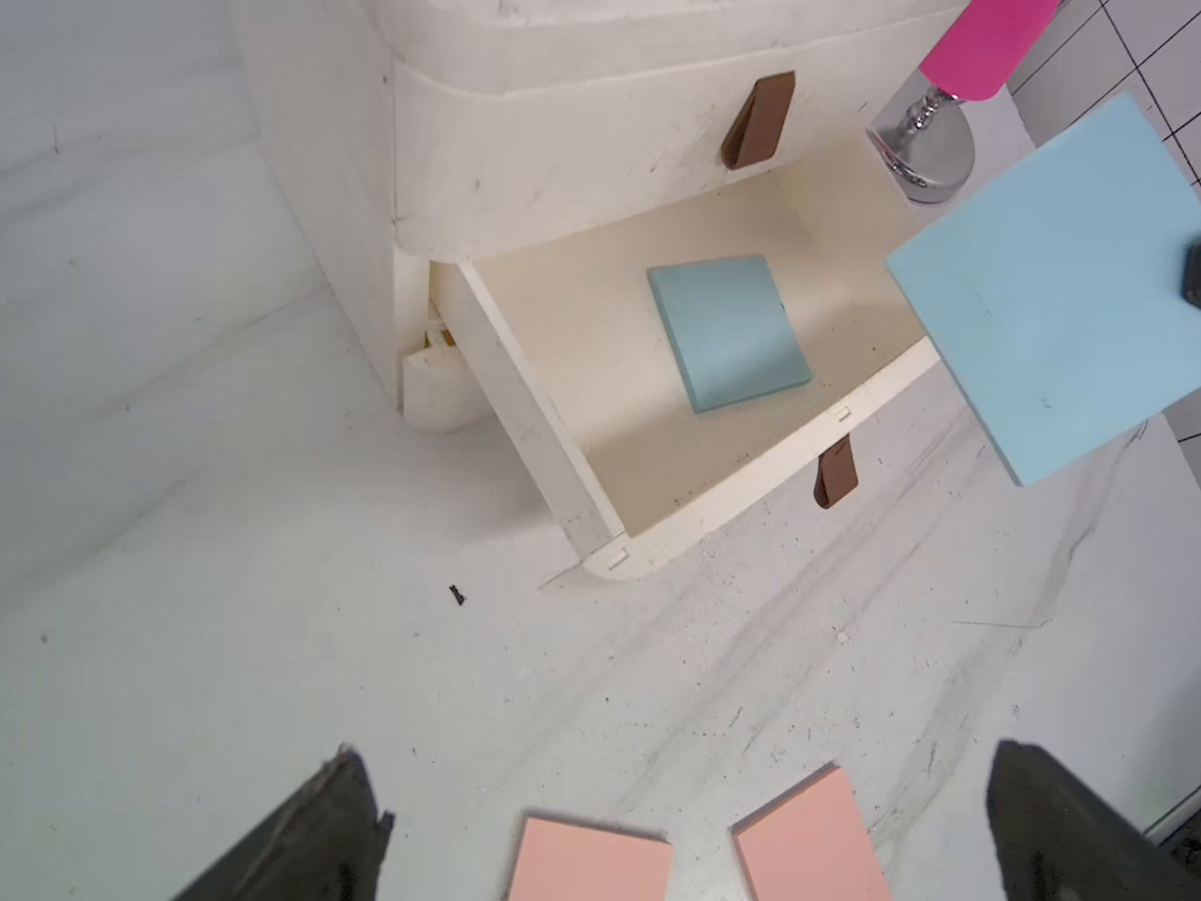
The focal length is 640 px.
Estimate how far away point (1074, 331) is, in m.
0.168
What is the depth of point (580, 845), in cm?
31.4
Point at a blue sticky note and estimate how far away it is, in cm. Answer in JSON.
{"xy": [1039, 280], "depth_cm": 17.2}
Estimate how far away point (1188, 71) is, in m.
0.623
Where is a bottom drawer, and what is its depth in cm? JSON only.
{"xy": [560, 323], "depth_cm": 30.4}
